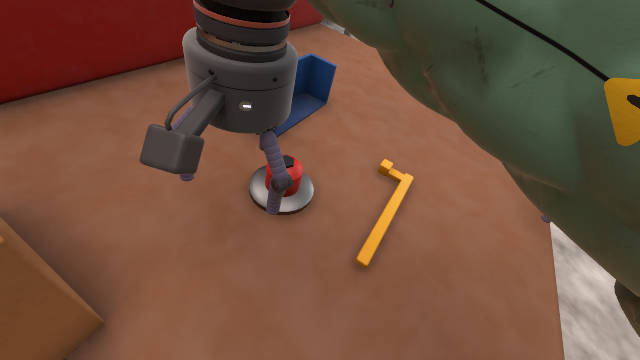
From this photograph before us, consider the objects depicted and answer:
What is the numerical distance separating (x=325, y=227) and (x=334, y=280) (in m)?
0.070

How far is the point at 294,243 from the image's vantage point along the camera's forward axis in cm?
31.8

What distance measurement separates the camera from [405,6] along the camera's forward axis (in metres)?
0.065

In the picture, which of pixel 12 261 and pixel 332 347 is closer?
pixel 12 261

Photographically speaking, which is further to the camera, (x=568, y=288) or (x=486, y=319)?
(x=568, y=288)

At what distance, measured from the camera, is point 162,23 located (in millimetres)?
486

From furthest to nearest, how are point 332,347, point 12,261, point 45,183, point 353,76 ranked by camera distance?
point 353,76 → point 45,183 → point 332,347 → point 12,261

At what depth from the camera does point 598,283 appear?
1564 millimetres

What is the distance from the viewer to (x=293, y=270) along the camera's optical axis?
29.5 cm

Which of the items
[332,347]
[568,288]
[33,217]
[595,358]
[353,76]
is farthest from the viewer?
[568,288]

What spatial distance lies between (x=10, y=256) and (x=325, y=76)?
48.7cm

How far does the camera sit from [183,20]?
51.6 centimetres

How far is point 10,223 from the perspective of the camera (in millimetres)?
265

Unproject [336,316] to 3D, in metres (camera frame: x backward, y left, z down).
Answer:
(-0.271, -0.017, 0.141)

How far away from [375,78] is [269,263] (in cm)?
59.6

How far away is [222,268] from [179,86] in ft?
1.235

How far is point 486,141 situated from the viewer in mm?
67

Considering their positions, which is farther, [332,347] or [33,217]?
[33,217]

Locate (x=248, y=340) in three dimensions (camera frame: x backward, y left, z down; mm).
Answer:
(-240, 65, 147)

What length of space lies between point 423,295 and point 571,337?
160.9 cm

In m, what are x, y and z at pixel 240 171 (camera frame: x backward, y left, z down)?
(-0.379, 0.115, -0.012)

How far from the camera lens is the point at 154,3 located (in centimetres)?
45.7

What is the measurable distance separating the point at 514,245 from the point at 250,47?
0.447 m
